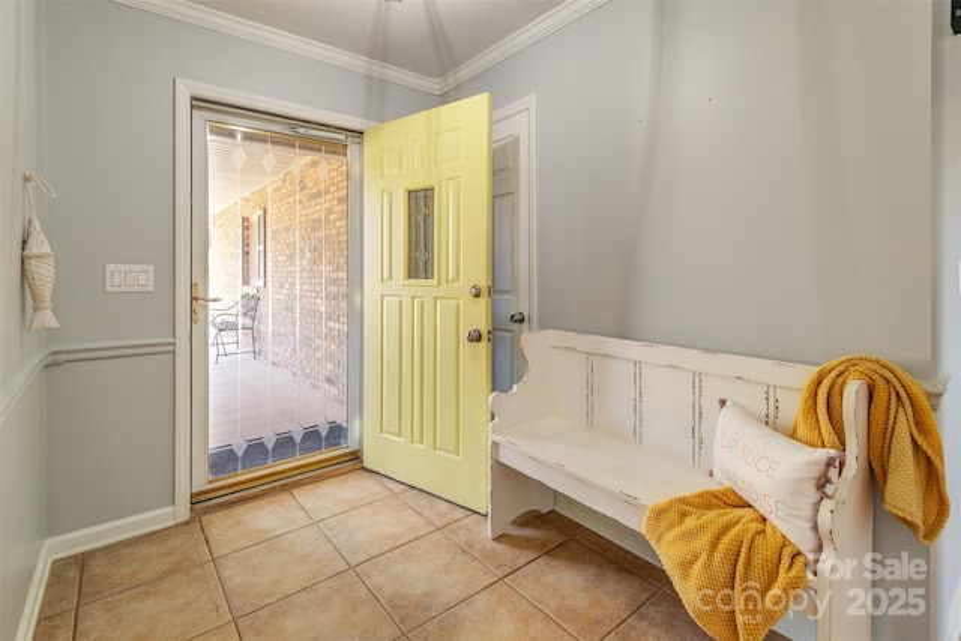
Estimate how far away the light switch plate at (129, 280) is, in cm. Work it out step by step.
Edges: (104, 278), (154, 278)
Physical size ≈ 22.3 cm
Size in the image = 154 - 104 = 50 px
Focal length ≈ 450 px
Depth = focal length · physical size / size in the image = 450 · 22.3 / 50 = 200.7 cm
